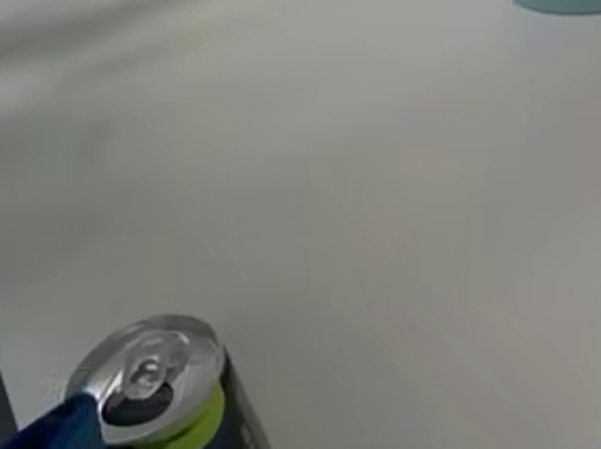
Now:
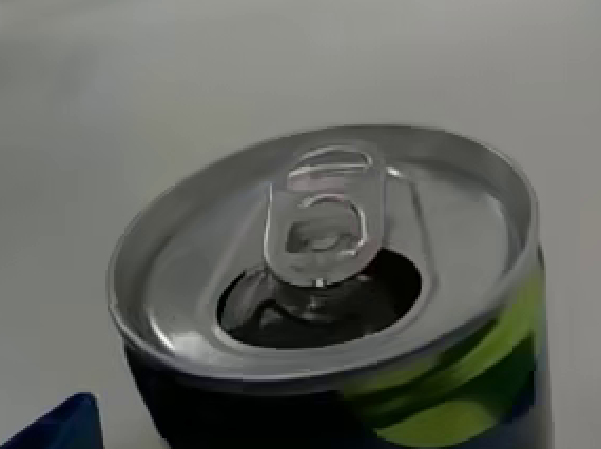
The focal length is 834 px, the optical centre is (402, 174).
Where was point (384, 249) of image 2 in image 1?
[164, 382]
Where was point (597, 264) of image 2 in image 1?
[396, 318]
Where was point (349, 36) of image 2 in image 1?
[291, 113]
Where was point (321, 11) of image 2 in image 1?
[277, 84]
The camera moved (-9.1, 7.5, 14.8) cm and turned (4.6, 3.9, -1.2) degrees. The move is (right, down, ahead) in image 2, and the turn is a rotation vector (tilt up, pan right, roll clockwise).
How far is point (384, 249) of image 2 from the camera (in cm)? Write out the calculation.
In image 1: (164, 382)
Lens distortion: small
With the camera's turn undone = (164, 382) rotated by (-4.6, -3.9, 1.2) degrees = (89, 454)
Parallax in x = 89 - 384 = -295 px
Pixels from centre = 89 - 402 = -313 px
Depth = (focal length * move right - pixels from centre * move ahead) / parallax = (834 * (-9.1) - (-313) * 14.8) / (-295) = (-7589.4 - (-4632.4)) / (-295) = -2957 / (-295) = 10.0 cm
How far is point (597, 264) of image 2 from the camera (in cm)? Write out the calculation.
In image 1: (396, 318)
Lens distortion: small
With the camera's turn undone = (396, 318) rotated by (-4.6, -3.9, 1.2) degrees = (335, 388)
Parallax in x = 335 - 597 = -262 px
Pixels from centre = 335 - 402 = -67 px
Depth = (focal length * move right - pixels from centre * move ahead) / parallax = (834 * (-9.1) - (-67) * 14.8) / (-262) = (-7589.4 - (-991.6)) / (-262) = -6597.8 / (-262) = 25.2 cm
